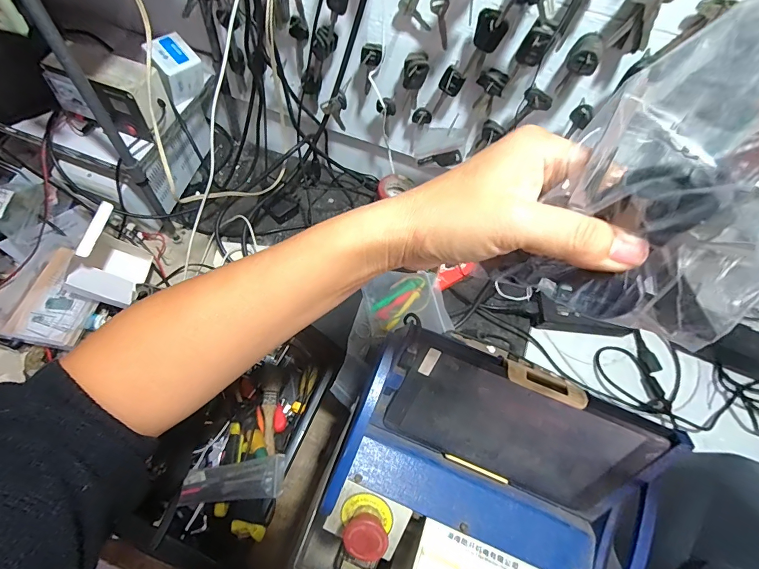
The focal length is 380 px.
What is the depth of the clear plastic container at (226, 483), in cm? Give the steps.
Edges: (183, 484), (284, 475)
True size ≈ 12.8 cm
Size in the image = √((284 - 183)² + (484 - 475)²) = 101 px
Depth = focal length · true size / size in the image = 380 · 12.8 / 101 = 48.2 cm
